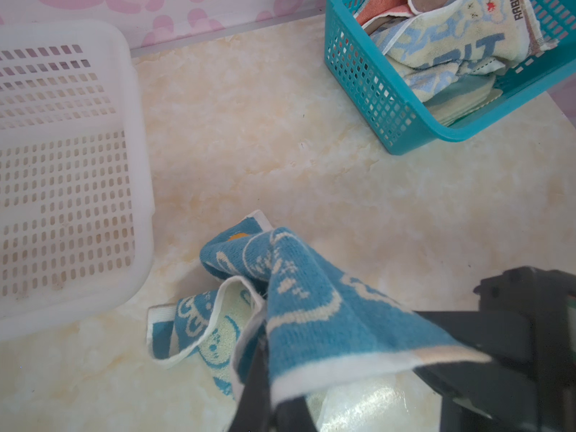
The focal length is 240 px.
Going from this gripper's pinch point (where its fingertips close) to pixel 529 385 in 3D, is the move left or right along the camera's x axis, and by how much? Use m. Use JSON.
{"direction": "right", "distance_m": 0.113}

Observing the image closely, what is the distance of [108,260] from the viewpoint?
0.262 metres

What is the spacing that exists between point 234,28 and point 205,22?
0.048m

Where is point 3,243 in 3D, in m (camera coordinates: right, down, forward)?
(-0.316, 0.028, 0.246)

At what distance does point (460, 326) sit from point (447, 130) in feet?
0.662

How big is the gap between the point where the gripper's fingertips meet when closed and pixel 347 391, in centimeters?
23.4

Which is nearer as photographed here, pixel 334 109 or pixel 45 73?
pixel 45 73

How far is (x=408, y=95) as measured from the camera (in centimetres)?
26.4

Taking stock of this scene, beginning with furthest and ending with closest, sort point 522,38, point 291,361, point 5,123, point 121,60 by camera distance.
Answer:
point 522,38 > point 5,123 > point 121,60 > point 291,361

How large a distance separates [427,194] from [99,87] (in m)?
0.443

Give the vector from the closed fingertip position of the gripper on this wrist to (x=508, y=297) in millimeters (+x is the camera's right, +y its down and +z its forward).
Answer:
(128, -9, 48)

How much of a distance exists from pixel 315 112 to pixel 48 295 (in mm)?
396

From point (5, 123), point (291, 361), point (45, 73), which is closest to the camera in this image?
point (291, 361)

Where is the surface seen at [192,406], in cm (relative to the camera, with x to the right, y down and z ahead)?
(-9.9, 18.4, 24.4)

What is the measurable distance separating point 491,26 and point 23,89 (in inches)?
23.32

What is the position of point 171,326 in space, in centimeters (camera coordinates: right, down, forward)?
(-12.0, 10.6, 24.1)

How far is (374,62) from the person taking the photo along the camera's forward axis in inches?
10.67

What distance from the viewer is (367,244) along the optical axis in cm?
32.5

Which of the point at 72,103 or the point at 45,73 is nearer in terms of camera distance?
the point at 45,73

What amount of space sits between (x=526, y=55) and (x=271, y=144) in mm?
378

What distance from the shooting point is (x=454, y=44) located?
1.196 feet

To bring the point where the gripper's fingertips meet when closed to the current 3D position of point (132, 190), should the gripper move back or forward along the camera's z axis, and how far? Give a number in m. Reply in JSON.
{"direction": "forward", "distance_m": 0.097}

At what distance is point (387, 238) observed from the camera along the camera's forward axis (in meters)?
0.333

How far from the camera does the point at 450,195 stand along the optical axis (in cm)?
36.8

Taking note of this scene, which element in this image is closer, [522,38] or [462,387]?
[462,387]

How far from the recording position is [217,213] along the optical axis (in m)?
0.302

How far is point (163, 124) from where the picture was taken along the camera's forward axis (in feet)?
1.059
